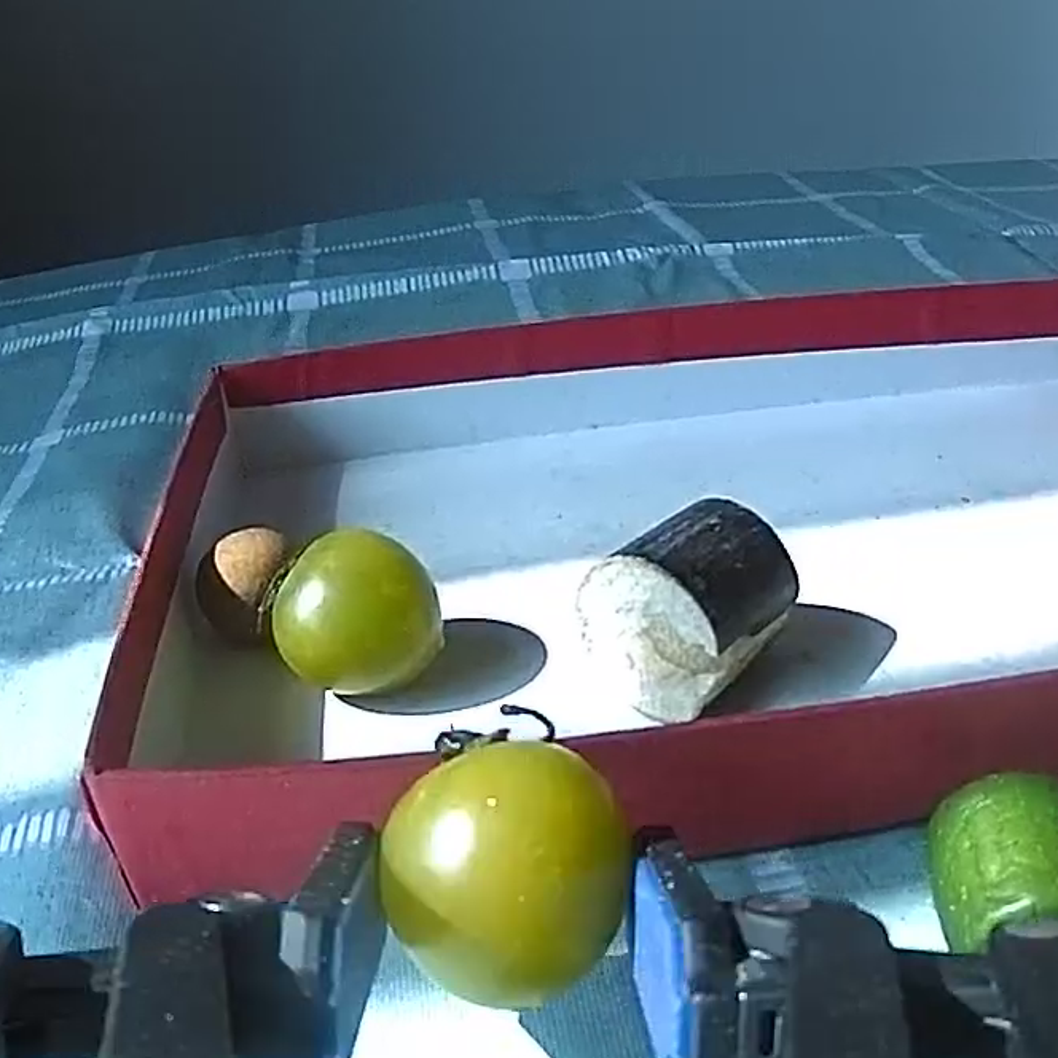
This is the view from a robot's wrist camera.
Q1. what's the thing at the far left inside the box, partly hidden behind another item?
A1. a small round brown object, maybe a nut

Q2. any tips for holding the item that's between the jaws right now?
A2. grip gently, it could bruise or squash

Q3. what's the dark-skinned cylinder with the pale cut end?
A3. a cut vegetable chunk, looks like eggplant

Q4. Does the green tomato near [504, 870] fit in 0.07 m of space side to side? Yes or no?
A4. Yes

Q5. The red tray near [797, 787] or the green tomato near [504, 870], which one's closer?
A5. The green tomato

